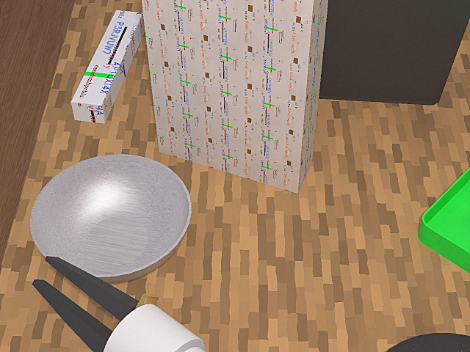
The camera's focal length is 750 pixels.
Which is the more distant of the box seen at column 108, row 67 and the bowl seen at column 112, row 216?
the box

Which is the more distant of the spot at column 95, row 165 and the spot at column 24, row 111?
the spot at column 24, row 111

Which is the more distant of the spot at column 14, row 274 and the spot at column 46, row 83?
the spot at column 46, row 83

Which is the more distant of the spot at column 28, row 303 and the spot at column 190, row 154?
the spot at column 190, row 154

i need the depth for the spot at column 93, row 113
around 103.0 cm

